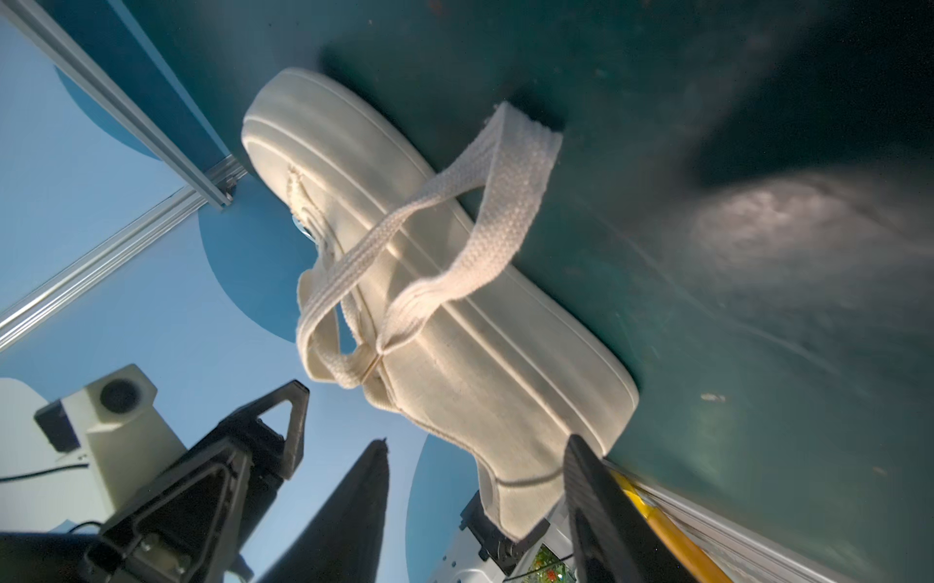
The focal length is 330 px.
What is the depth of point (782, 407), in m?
0.109
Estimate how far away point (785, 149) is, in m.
0.062
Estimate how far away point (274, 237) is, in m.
0.705
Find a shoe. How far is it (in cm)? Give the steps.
Position in the image: (472, 357)
Opposite edges: (395, 129), (518, 539)
Span in pixels = sqrt((518 - 395)^2 + (539 - 129)^2) = 428 px
Real span: about 19.1 cm
Depth = focal length * real span / span in pixels = 330 * 19.1 / 428 = 14.7 cm
